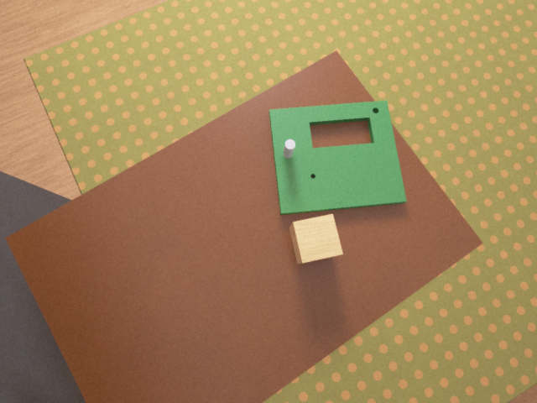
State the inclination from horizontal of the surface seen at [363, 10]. 0°
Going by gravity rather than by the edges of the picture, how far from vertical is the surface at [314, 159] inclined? 90°
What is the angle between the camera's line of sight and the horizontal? 78°
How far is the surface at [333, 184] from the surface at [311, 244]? 3.6 in
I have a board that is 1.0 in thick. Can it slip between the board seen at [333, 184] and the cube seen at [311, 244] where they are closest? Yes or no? no
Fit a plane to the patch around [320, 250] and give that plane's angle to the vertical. 90°
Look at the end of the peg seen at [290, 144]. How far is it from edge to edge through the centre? 0.5 in
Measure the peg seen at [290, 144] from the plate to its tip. 1.2 in
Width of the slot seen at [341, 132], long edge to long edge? 1.4 in
